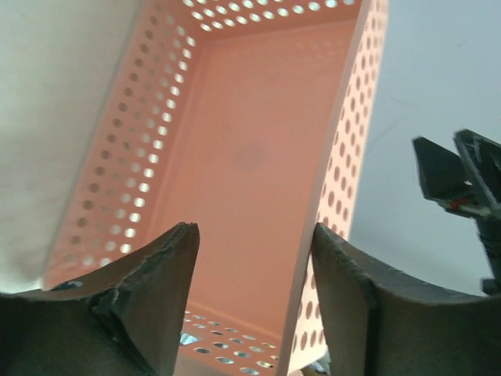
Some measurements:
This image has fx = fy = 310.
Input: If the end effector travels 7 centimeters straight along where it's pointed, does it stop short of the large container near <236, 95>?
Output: Yes.
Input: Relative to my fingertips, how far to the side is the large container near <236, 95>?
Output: From here, 1.5 centimeters left.
